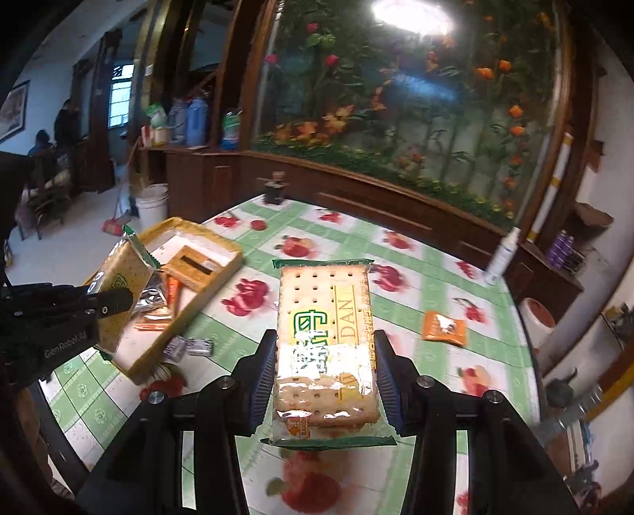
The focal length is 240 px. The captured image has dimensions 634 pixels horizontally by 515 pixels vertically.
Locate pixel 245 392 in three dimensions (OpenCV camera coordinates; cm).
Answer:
(-2.6, 4.0, 7.2)

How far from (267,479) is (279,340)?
0.621 ft

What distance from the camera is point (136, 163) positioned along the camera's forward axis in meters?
1.567

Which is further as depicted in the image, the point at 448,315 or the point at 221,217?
the point at 221,217

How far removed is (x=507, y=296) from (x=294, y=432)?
65.6 cm

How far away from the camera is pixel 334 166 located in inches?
50.33

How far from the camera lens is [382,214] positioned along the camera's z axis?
1.299 metres

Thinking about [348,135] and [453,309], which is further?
[348,135]

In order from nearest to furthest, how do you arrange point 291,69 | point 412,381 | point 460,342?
point 412,381, point 460,342, point 291,69

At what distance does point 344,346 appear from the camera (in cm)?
10.6

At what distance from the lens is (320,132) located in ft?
3.955

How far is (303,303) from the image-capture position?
4.70 inches

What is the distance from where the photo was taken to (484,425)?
0.052 meters

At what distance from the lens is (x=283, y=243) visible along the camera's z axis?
1.708ft

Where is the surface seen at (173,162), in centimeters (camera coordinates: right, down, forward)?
(-105.0, -77.7, 134.6)

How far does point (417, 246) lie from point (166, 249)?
1.996ft

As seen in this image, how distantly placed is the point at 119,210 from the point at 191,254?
7.620 feet

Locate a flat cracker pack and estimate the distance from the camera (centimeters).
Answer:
(325,329), 11.1 centimeters
